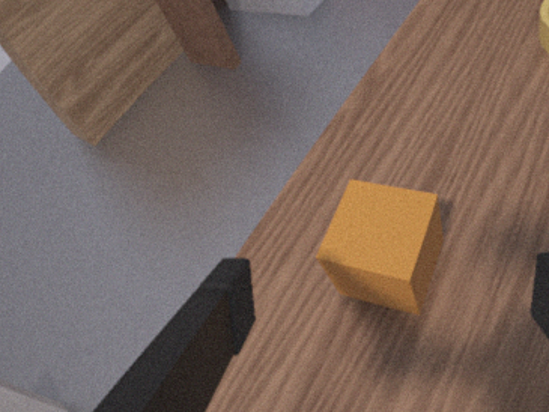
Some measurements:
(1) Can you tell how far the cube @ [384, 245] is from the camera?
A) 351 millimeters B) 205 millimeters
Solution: B
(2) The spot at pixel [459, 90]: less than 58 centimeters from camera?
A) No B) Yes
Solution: B
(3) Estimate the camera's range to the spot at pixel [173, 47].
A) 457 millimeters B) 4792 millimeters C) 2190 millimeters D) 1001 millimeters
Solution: C
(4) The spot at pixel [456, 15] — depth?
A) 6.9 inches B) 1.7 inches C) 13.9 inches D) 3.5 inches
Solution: C
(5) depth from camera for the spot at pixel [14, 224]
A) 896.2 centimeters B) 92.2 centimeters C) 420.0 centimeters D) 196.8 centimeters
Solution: D
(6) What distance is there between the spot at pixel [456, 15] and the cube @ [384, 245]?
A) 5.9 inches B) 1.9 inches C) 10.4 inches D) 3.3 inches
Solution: C
